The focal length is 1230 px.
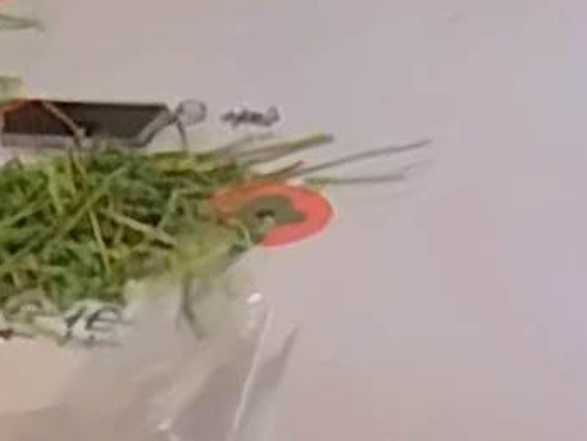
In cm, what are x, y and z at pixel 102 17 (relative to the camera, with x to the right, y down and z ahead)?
(-21.5, -22.9, 138.6)

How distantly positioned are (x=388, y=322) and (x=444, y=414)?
0.230 feet

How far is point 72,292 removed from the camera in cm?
84.5

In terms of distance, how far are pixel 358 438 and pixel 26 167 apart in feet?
1.10

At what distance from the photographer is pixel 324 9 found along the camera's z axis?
55.70 inches

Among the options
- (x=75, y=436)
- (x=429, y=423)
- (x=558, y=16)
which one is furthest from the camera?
(x=558, y=16)

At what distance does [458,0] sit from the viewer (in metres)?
1.36

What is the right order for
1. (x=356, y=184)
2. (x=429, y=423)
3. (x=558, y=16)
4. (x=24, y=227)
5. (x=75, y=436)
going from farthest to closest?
1. (x=558, y=16)
2. (x=356, y=184)
3. (x=24, y=227)
4. (x=429, y=423)
5. (x=75, y=436)

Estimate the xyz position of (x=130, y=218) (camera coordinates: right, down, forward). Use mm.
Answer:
(-120, -2, 908)

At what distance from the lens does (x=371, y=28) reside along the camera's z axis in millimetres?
1420

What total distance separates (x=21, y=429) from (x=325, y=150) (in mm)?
383

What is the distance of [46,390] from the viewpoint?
2.415ft

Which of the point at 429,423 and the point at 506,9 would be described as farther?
the point at 506,9

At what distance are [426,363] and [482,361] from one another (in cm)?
4.2

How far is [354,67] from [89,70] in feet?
1.01

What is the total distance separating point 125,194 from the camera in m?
0.92

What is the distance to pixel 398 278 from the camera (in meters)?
0.81

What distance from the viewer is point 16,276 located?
0.86 meters

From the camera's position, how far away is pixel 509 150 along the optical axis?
1.35 m

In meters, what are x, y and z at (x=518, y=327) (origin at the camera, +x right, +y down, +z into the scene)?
(0.152, 0.072, 0.828)

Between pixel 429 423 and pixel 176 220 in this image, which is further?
pixel 176 220

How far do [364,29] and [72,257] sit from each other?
652 millimetres

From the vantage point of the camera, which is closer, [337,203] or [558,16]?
[337,203]
